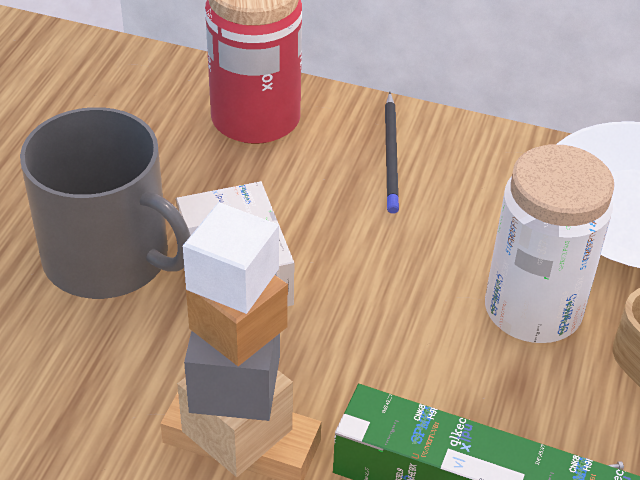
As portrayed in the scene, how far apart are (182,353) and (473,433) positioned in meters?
0.209

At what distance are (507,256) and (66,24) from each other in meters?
0.491

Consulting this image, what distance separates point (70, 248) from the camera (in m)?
0.801

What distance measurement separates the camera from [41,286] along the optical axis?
0.842 m

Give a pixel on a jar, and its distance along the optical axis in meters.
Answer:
(549, 242), 0.741 meters

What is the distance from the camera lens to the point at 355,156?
0.945m

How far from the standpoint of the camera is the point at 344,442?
0.712 metres

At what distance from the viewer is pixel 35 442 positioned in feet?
2.462

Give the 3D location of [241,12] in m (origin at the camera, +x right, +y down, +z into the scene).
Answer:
(-0.056, -0.163, 0.860)

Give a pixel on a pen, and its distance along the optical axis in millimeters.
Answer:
[391,156], 933 millimeters

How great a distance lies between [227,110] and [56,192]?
0.200 metres

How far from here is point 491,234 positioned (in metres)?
0.888

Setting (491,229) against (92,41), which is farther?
(92,41)

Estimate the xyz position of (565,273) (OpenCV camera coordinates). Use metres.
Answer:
(0.156, 0.021, 0.760)

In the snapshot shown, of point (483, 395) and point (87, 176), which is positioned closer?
point (483, 395)

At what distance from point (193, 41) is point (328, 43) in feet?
0.572

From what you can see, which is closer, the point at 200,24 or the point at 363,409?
the point at 363,409

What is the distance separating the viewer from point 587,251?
75.1 cm

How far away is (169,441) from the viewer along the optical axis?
2.456ft
